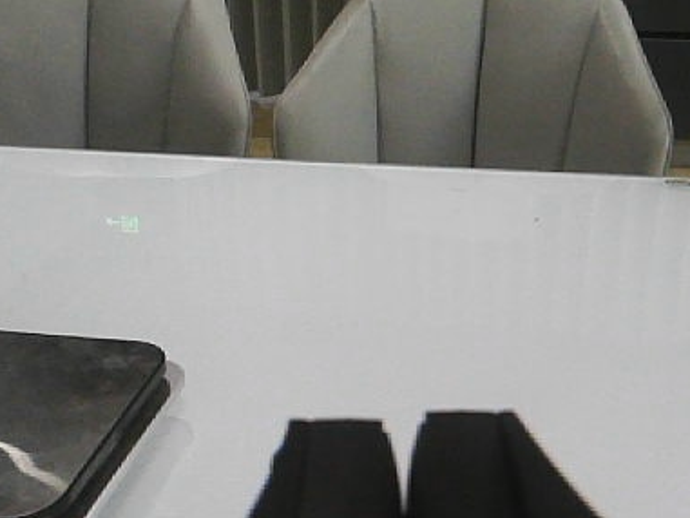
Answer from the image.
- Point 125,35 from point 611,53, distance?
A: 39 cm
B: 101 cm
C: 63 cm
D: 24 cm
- C
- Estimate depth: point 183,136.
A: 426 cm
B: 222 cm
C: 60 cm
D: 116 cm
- D
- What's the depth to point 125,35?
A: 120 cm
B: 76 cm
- A
